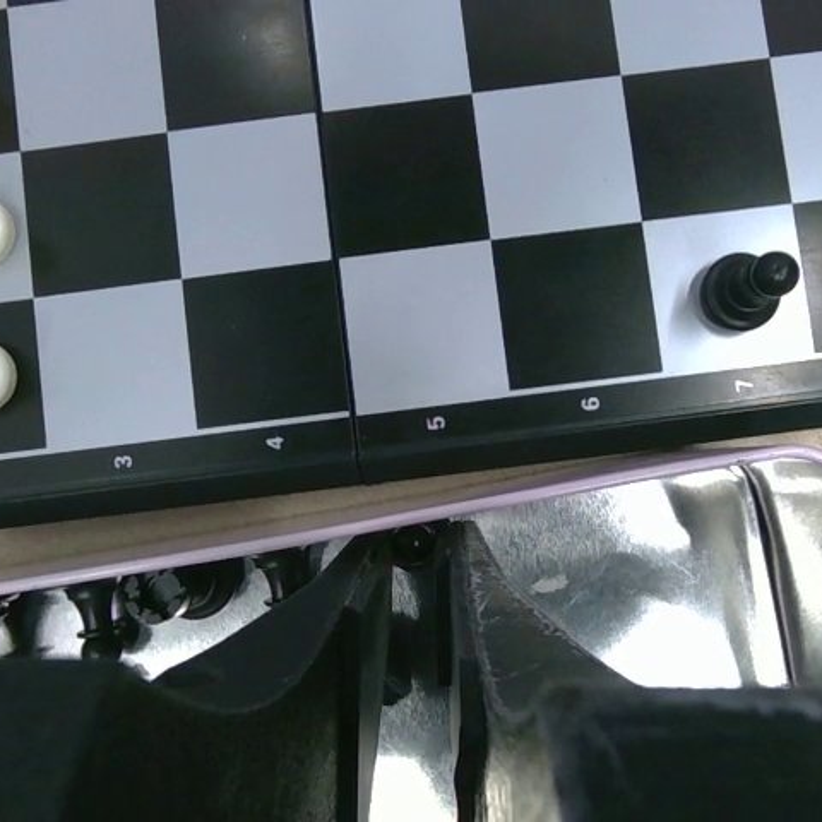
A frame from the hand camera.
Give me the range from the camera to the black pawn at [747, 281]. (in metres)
0.141
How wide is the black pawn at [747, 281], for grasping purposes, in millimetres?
15
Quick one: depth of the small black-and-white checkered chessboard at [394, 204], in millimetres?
153
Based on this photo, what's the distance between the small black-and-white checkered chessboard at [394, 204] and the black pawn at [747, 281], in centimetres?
7.2
